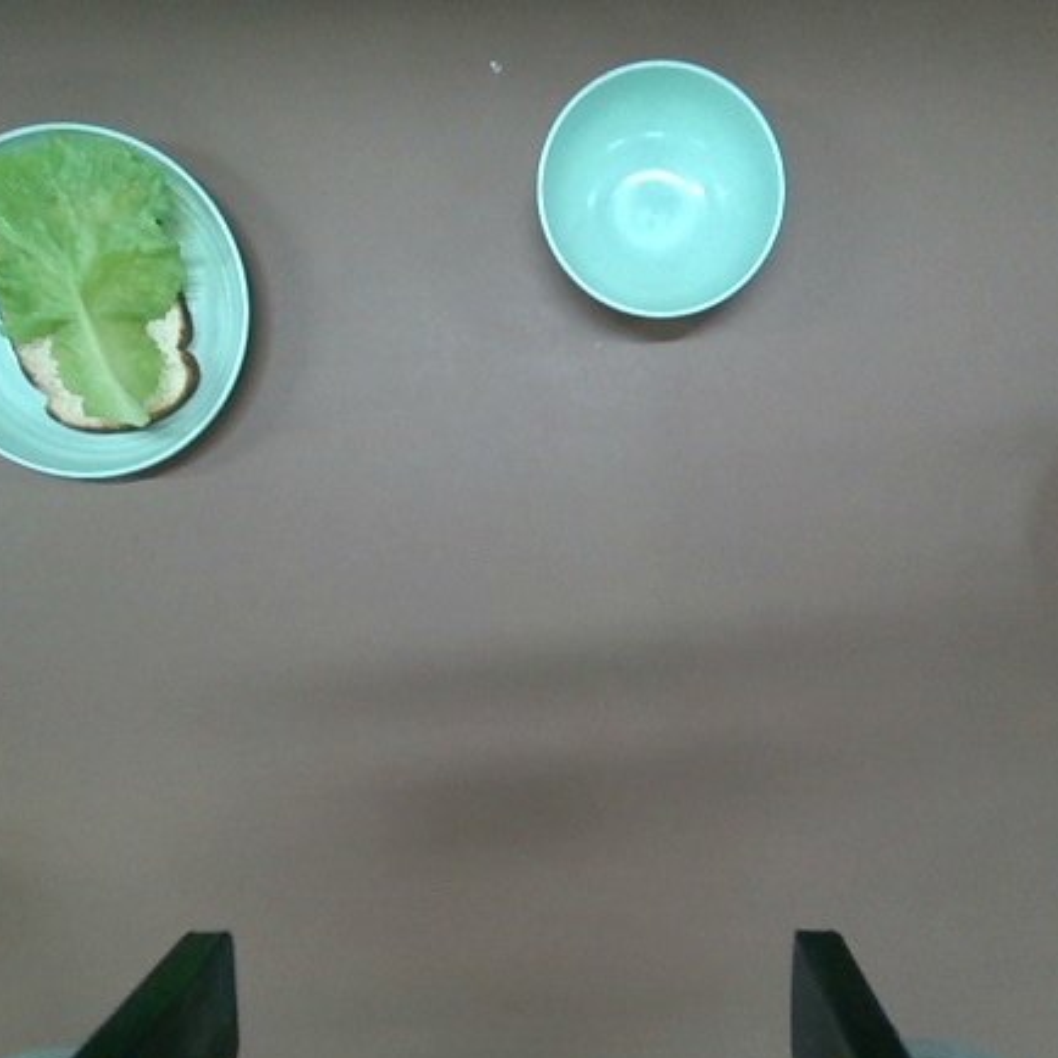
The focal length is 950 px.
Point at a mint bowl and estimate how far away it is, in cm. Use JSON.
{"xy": [661, 164], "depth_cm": 55.0}
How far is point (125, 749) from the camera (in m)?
0.60
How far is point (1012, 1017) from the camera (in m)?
0.63
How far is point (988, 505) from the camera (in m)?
0.59
